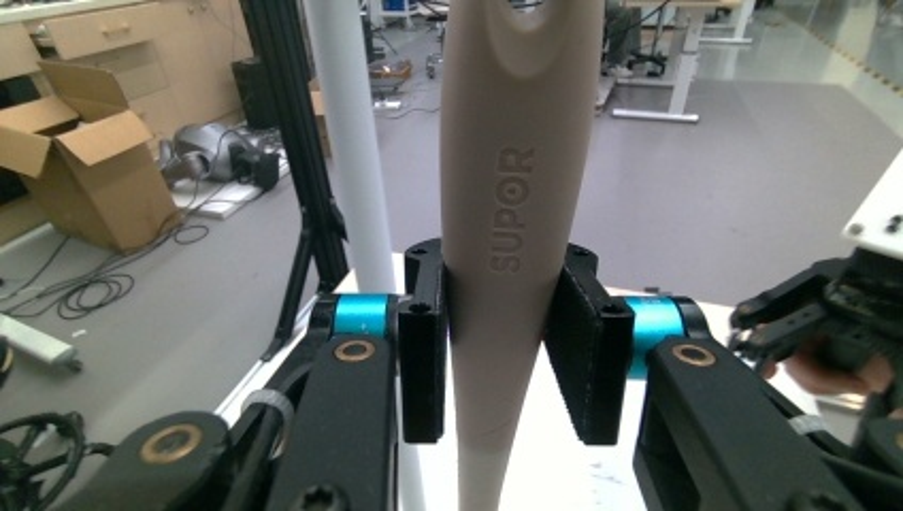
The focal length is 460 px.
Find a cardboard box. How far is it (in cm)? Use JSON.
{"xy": [73, 135], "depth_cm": 156.1}
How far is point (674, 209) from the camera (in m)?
2.014
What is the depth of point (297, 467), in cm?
4.9
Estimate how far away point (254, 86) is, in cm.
279.0
